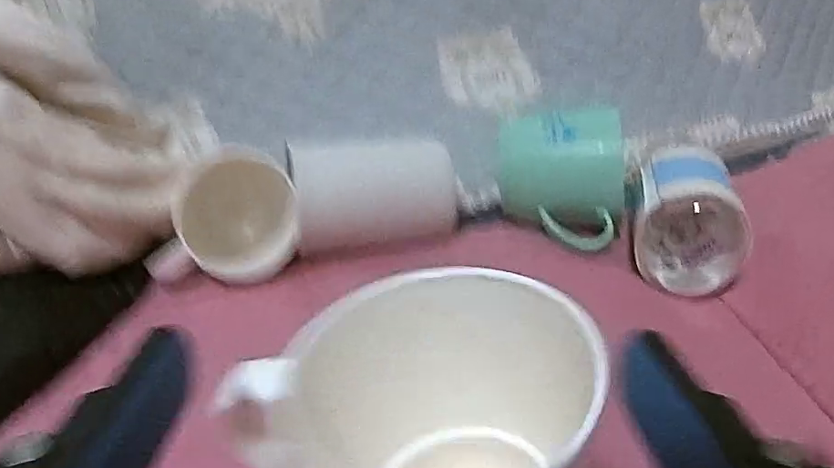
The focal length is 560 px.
Input: If someone looked at this image through the back of the sheet, on which side of the green mug at (563, 163) would they see the white mug at (360, 191), right or left?
Output: Right.
Input: If a grasp were aimed at the exact centre of this view, on which side of the green mug at (563, 163) would the gripper close, left or right?
Output: Left.
